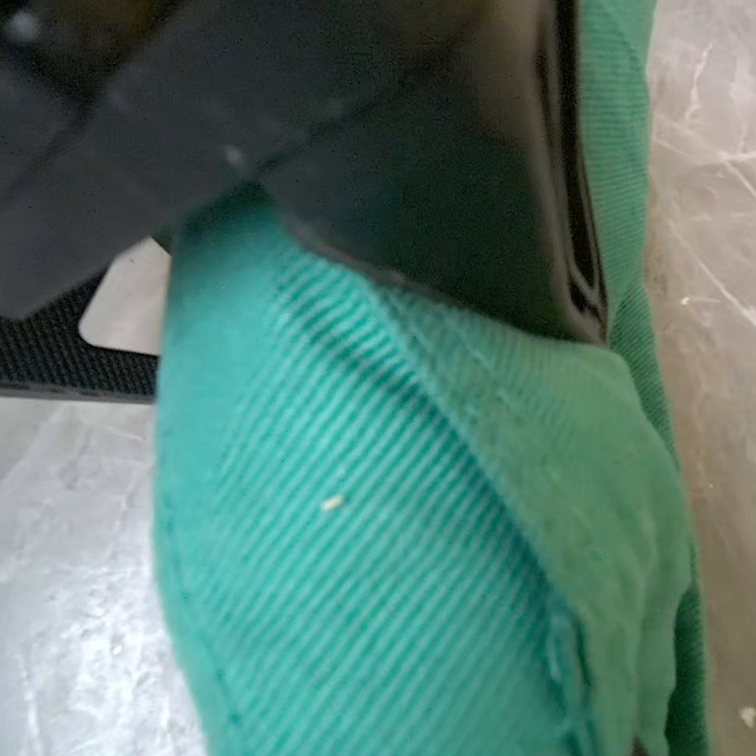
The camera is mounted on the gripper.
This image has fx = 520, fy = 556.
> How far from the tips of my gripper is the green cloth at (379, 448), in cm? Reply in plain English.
The Euclidean distance from the gripper fingertips to the green cloth at (379, 448) is 6.1 centimetres.
